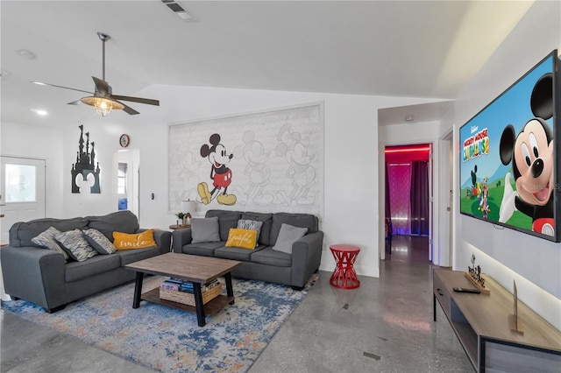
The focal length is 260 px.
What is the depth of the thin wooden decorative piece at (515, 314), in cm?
140.0
